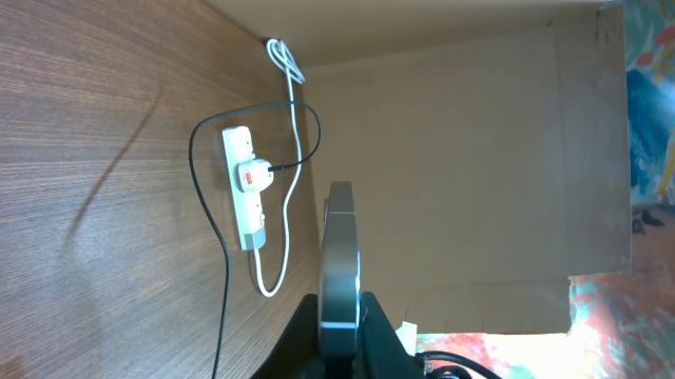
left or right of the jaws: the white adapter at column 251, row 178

left

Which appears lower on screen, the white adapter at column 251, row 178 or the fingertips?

the fingertips

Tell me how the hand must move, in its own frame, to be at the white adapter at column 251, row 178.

13.2 cm to the left, 14.1 cm down and 40.5 cm forward

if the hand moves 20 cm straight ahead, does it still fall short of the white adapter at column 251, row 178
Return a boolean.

true

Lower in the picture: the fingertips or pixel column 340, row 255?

the fingertips

